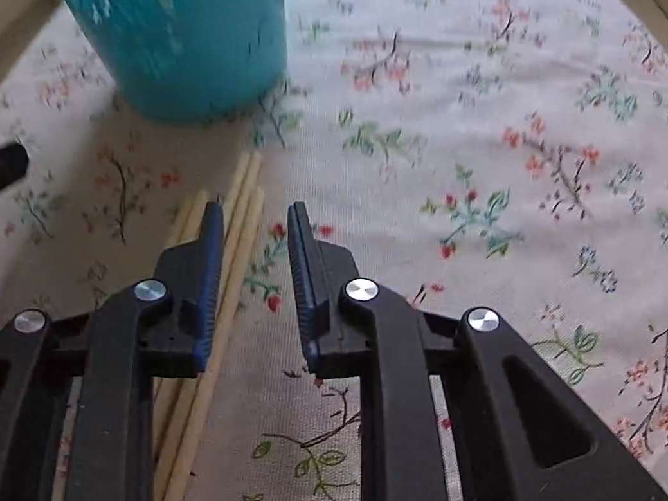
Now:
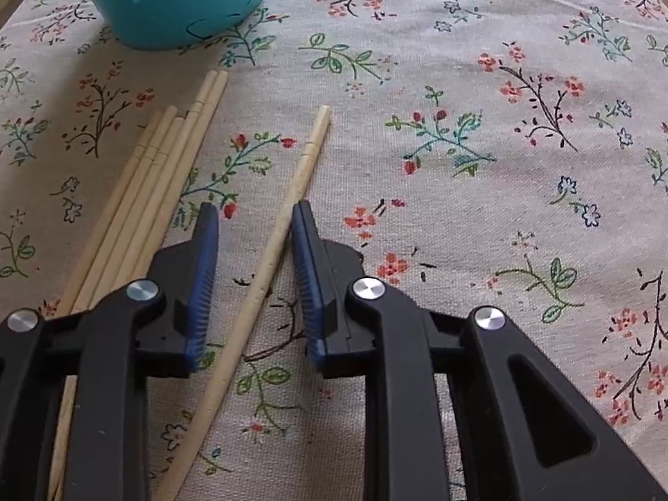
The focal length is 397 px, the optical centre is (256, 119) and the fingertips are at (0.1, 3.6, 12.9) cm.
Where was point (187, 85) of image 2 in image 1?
[216, 167]
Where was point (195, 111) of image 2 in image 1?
[232, 198]
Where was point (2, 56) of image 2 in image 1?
[6, 116]
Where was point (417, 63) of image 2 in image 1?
[446, 141]
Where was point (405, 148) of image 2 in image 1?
[441, 232]
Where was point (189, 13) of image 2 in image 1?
[213, 88]
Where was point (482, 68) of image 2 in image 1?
[507, 144]
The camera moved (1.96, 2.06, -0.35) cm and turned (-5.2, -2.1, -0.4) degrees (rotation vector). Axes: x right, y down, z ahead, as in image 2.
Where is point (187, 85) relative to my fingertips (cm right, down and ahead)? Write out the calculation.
In image 1: (216, 167)
Lens distortion: small
Without the rotation = (216, 167) rotated by (5.2, 2.1, 0.4) degrees = (231, 130)
Disparity in y = 130 - 85 = 45 px
Pixels from centre = 130 - 119 = 11 px
Depth = (focal length × move down - pixels from centre × move ahead) / disparity = (397 × 2.06 - 11 × (-0.35)) / 45 = (817.82 - (-3.85)) / 45 = 821.67 / 45 = 18.3 cm
Right of the camera = (x - centre x) × depth / focal length = (187 - 256) × 18.3 / 397 = -3.2 cm
Down from the camera = (y - centre y) × depth / focal length = (85 - 119) × 18.3 / 397 = -1.6 cm
Offset = (right, down, depth) - fingertips = (-3.2, -1.6, 18.3) - (0.1, 3.6, 12.9) = (-3.3, -5.2, 5.4) cm
Between the fingers? no
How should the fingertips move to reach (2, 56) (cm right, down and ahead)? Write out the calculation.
In image 1: (6, 116)
Lens distortion: too large to triangulate
Estimated depth ≈ 23.7 cm
Right of the camera ≈ -18.0 cm
Down from the camera ≈ -4.5 cm
Offset = (right, down, depth) - fingertips = (-18.0, -4.5, 23.7) - (0.1, 3.6, 12.9) = (-18.1, -8.1, 10.8) cm
Between the fingers? no
